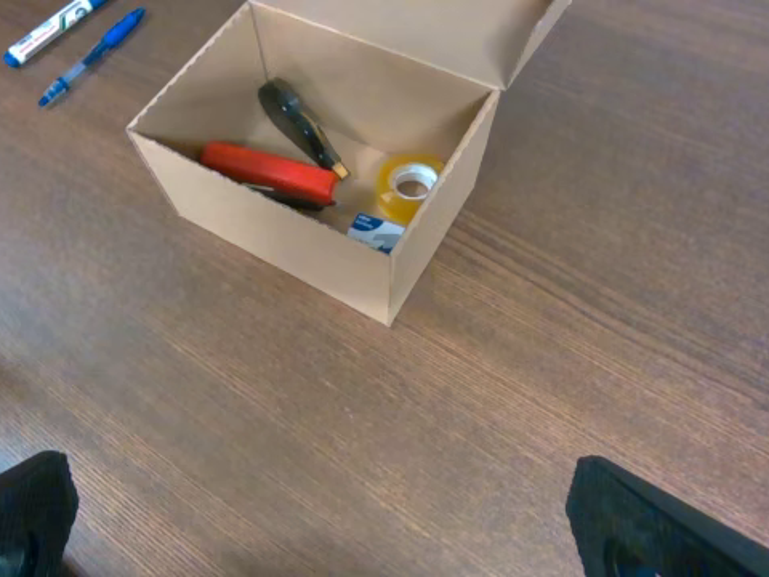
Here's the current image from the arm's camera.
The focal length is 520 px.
The yellow tape roll located at <409, 175> is the target; the vertical direction the tan flap lid located at <476, 37> needs to travel in the image is down.
Looking at the tan flap lid located at <476, 37>, you'd find the gripper off to the left in this shot.
Increasing the gripper's distance from the yellow tape roll located at <409, 175> requires a lateral move to the left.
